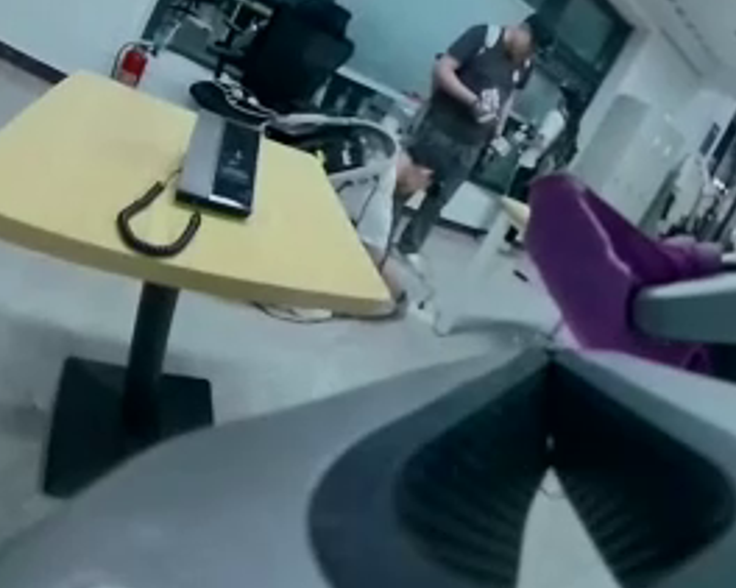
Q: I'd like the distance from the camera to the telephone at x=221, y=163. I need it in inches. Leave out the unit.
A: 25.9
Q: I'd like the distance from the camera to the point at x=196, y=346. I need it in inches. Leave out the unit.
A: 55.1
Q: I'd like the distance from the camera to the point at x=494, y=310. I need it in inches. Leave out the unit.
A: 96.7
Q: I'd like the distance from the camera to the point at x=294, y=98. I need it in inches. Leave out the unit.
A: 87.7
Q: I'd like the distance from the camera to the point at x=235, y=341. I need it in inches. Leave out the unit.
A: 58.8
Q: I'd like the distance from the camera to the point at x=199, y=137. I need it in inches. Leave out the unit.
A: 26.0
